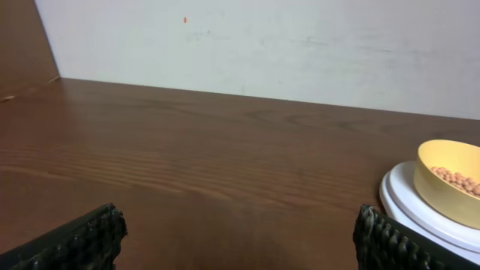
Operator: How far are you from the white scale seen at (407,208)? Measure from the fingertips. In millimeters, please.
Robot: Approximately 276 mm.
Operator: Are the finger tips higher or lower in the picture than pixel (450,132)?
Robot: Lower.
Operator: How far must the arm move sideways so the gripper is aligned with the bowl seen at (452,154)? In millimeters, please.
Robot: 280 mm right.
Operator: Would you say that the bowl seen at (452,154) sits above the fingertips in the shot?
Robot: Yes.
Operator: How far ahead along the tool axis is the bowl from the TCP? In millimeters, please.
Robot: Approximately 206 mm.
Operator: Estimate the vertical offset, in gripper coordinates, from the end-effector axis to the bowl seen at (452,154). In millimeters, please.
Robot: 93 mm down.
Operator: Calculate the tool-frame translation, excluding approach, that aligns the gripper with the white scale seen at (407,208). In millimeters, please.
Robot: 195 mm right; 130 mm down.
